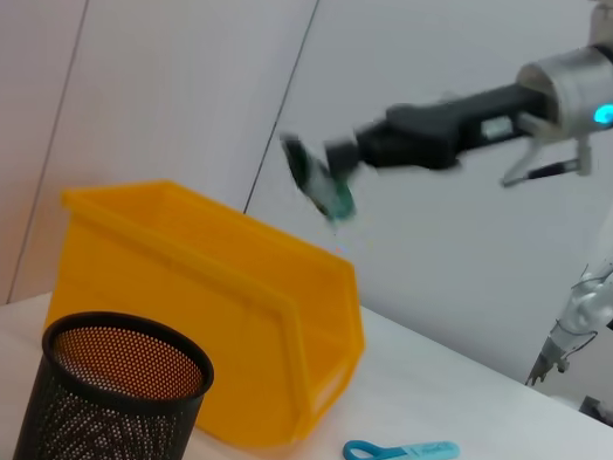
Prompt: Please tell me the depth of the surface at <291, 126> as seen from the camera. Use inches. Use a full sentence.
Response: Looking through the camera, the surface at <291, 126> is about 35.3 inches away.

Prompt: Tell me the distance between the camera and the surface at <560, 342>. Use inches. Use a full sentence.
Response: The surface at <560, 342> is at a depth of 75.1 inches.

Prompt: What's the depth of the surface at <199, 41> in this frame in inches? Use a full sentence.
Response: The distance from the camera to the surface at <199, 41> is 25.9 inches.

Prompt: Please estimate how far the surface at <195, 245> lies from the surface at <261, 335>. Use inches. Use a full sentence.
Response: Measured point to point, the surface at <195, 245> and the surface at <261, 335> are 6.6 inches apart.

